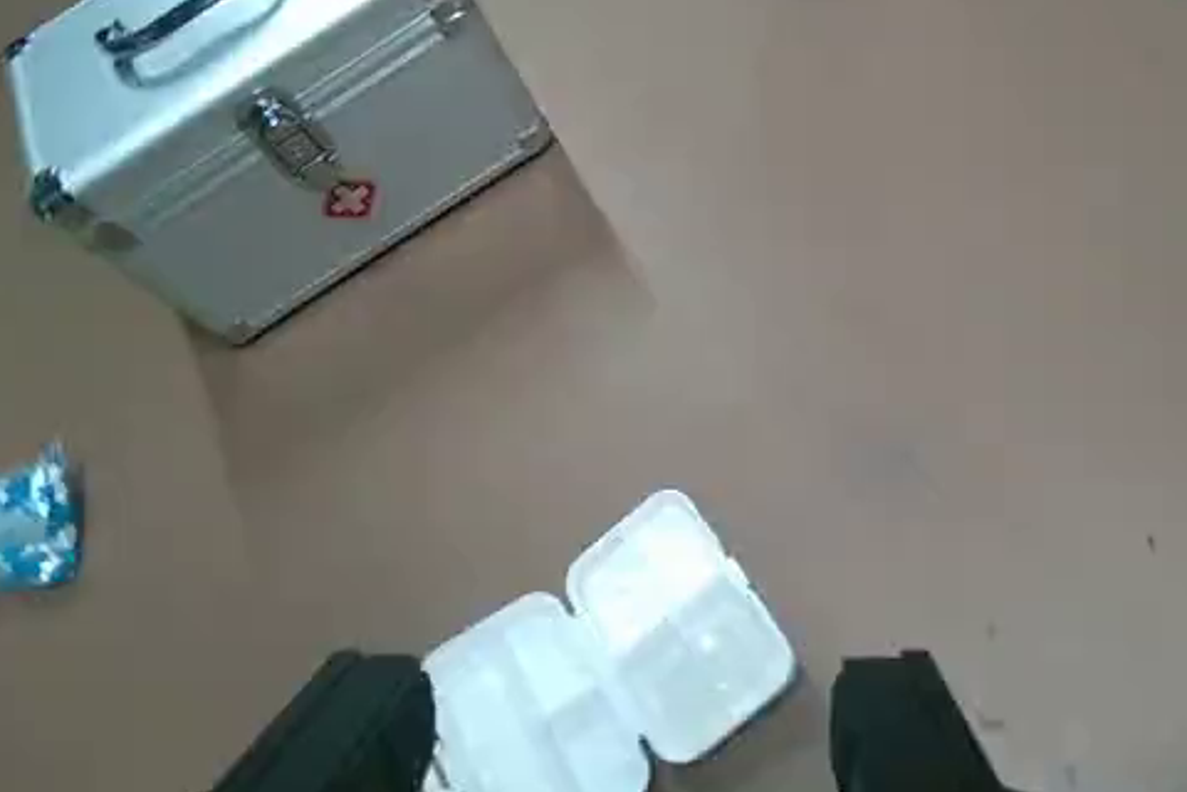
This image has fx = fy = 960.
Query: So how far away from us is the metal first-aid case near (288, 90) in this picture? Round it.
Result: 50 centimeters
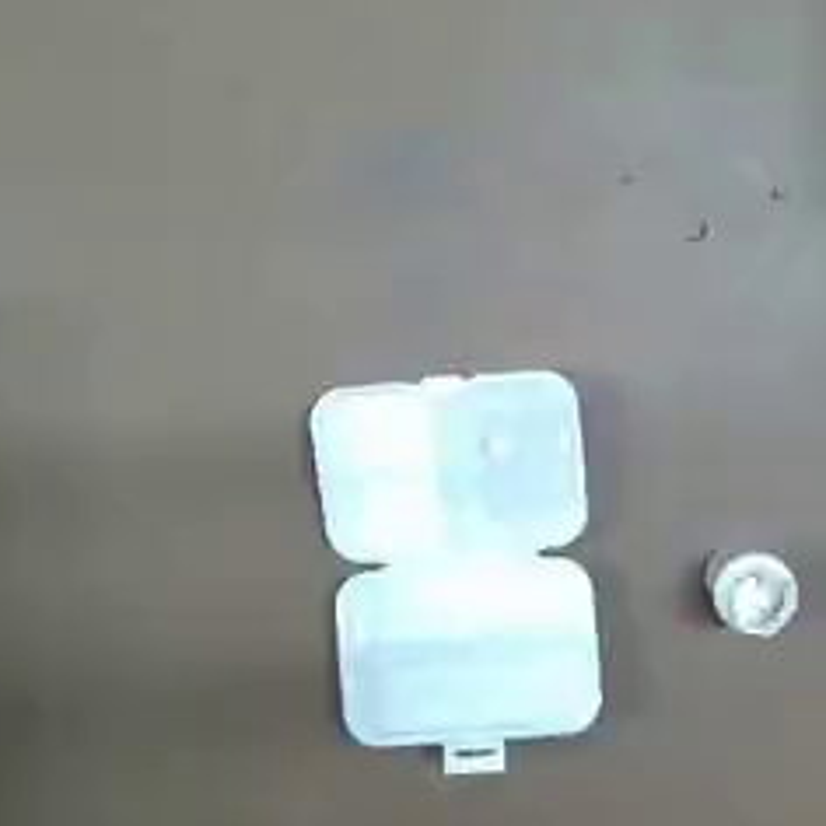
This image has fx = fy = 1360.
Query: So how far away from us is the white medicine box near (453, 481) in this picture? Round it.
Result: 56 centimeters
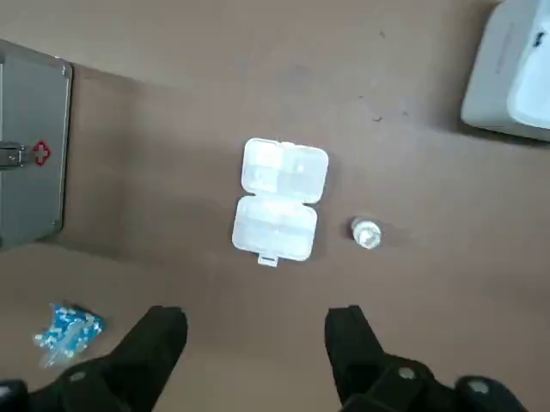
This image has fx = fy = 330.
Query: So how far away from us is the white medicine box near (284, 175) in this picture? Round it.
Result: 44 centimeters
